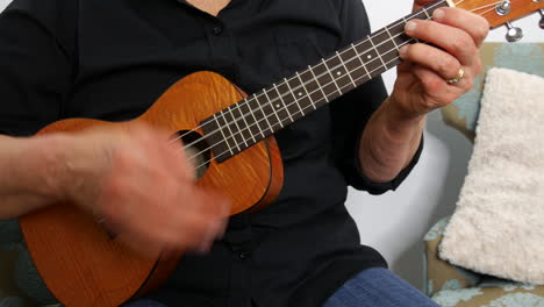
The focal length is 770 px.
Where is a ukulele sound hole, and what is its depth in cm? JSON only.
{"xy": [195, 150], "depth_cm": 76.4}
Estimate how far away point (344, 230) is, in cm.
84.3
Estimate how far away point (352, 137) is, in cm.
89.1
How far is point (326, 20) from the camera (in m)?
0.836
